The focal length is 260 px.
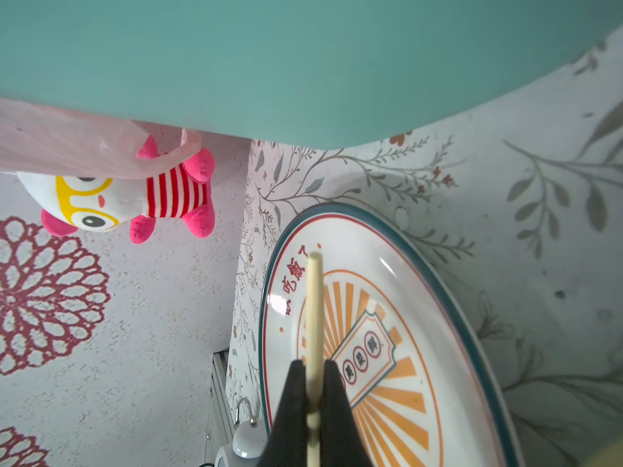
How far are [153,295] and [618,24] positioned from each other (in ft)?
1.746

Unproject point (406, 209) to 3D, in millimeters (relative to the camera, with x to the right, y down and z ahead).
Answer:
(49, -11, 132)

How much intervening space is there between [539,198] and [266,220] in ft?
0.813

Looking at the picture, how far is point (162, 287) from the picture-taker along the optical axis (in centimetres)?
44.7

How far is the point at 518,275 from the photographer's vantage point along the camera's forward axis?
0.297ft

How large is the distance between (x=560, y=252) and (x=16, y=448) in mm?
674

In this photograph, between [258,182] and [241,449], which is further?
[258,182]

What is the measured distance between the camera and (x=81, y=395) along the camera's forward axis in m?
0.426

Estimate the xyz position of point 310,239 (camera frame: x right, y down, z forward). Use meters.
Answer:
(0.000, 0.003, 0.177)

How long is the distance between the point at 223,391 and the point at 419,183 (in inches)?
18.46

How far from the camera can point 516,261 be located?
0.091 meters

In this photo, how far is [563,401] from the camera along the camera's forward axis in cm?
7.8

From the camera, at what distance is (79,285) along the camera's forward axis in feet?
1.272

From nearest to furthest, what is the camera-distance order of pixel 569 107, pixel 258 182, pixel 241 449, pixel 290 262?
pixel 569 107, pixel 290 262, pixel 241 449, pixel 258 182

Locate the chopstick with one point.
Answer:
[314,308]

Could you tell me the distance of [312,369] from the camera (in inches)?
3.23

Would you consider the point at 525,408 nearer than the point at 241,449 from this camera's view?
Yes

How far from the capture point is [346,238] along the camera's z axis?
0.488ft

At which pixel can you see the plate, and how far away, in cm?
(409, 263), 11.3 cm
